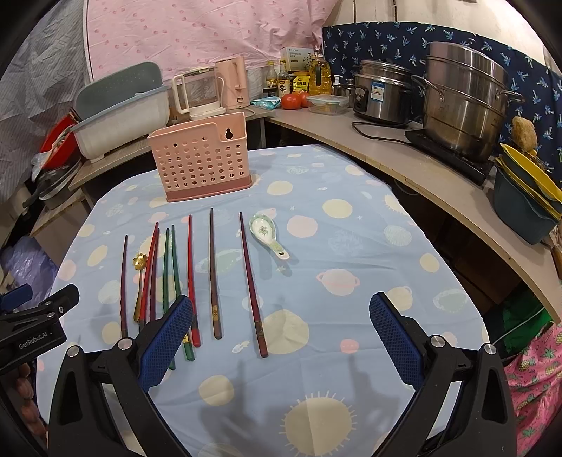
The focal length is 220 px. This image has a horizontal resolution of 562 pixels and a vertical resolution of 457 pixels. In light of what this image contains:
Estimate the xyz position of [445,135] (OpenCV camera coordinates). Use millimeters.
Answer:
(447, -277, 424)

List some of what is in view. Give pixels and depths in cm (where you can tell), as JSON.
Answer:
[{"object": "steel steamer pot", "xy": [463, 102]}, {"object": "rice cooker", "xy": [381, 93], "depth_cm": 60.4}, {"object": "curved wooden shelf", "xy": [421, 165], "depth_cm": 44.7}, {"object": "white ceramic spoon", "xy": [268, 235], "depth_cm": 32.0}, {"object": "kettle", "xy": [232, 82], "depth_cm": 72.7}]

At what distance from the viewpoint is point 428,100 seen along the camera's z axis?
0.423 m

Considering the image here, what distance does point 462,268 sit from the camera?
0.438 meters

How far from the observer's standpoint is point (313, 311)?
0.749ft

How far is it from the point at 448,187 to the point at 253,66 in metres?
1.084

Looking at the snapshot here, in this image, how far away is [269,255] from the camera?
292 mm

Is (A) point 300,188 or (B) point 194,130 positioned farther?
(A) point 300,188

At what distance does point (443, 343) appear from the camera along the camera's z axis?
0.060 meters

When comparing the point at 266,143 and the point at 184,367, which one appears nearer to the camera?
the point at 184,367

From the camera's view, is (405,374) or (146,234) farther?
(146,234)

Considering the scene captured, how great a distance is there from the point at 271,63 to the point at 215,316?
4.016 ft

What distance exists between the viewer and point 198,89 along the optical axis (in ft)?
2.645

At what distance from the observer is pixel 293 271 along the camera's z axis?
0.892 ft

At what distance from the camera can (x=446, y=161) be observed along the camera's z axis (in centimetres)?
45.5

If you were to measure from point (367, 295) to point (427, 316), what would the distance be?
0.085 m

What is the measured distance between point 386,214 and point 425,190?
0.391 feet

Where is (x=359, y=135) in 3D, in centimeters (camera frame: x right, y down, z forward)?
(23.4, -31.0, 58.7)
